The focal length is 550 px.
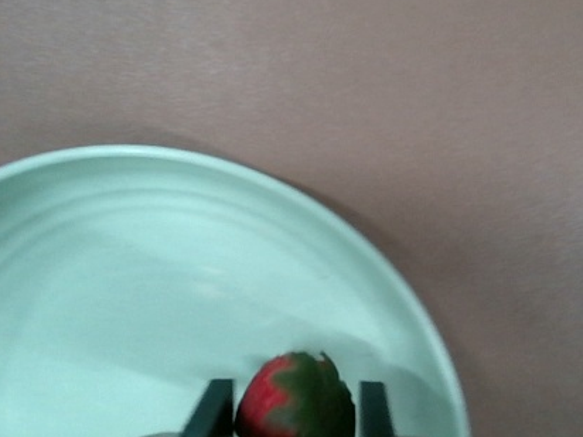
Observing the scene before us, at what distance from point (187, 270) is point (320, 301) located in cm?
4.3

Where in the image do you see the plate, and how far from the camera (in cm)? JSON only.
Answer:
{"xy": [87, 290], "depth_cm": 18.2}

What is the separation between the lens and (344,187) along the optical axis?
0.576ft

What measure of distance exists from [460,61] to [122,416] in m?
0.161

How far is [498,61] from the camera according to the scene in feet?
0.544

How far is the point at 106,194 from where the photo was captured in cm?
17.0

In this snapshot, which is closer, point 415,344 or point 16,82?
point 415,344

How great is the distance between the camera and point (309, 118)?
6.84 inches

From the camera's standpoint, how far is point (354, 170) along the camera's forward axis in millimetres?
175

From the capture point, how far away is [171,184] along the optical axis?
16.7cm

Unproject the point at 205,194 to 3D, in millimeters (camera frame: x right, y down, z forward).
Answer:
(-25, -7, 167)

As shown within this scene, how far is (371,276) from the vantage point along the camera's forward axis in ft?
0.521

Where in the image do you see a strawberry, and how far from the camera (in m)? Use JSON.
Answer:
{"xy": [293, 415], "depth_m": 0.136}

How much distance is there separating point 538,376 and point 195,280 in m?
0.118

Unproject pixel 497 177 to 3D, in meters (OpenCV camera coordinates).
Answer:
(0.066, -0.013, 0.171)

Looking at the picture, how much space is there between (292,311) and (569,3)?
0.128m

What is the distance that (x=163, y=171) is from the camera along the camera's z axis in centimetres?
16.4

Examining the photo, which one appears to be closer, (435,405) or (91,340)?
(435,405)
